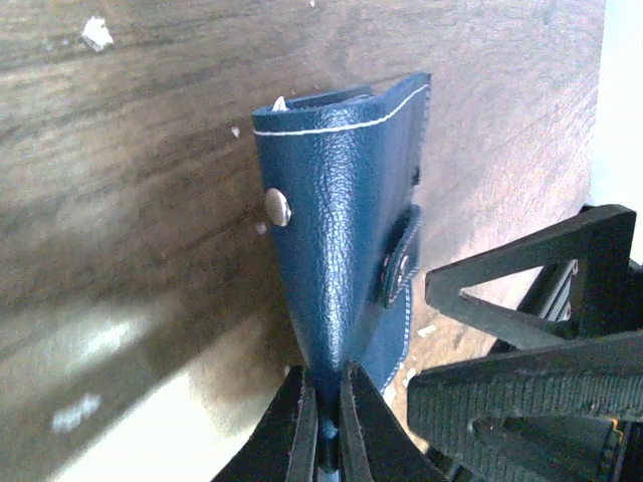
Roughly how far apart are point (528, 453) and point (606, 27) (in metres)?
0.47

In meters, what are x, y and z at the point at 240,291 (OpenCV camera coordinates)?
(-0.024, 0.013, 0.111)

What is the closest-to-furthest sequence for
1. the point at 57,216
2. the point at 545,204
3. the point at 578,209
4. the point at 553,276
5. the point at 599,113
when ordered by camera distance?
the point at 57,216
the point at 545,204
the point at 553,276
the point at 578,209
the point at 599,113

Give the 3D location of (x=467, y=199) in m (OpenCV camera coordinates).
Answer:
(0.075, -0.024, 0.208)

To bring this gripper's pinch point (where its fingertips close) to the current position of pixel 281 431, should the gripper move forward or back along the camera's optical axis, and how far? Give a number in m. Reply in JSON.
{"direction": "back", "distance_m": 0.033}

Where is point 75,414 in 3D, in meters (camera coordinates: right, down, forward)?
(-0.054, 0.037, 0.084)

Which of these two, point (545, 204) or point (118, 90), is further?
point (545, 204)

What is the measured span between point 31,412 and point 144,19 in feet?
0.27

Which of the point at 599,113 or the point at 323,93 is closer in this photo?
the point at 323,93

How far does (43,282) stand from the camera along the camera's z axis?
7.6 centimetres

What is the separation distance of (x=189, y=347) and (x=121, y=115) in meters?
0.06

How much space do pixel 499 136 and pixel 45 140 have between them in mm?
221

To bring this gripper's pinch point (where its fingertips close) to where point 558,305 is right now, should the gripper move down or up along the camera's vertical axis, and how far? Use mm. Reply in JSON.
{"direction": "down", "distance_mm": 25}

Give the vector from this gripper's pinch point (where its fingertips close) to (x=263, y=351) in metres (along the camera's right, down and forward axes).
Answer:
(-0.020, -0.002, 0.026)

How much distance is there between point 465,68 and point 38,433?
0.668ft

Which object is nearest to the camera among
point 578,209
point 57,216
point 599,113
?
point 57,216

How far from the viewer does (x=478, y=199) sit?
21.8 cm

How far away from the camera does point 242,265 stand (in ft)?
0.36

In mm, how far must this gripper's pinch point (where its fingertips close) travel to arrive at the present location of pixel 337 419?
19

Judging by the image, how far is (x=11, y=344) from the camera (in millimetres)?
74

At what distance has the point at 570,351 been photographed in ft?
0.26

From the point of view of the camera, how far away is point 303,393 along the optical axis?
0.08m

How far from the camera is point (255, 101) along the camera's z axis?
4.11 inches

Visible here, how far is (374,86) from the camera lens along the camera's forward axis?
13.8 cm

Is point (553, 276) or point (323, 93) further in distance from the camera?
point (553, 276)

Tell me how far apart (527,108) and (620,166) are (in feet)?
0.94

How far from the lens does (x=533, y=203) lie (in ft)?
0.95
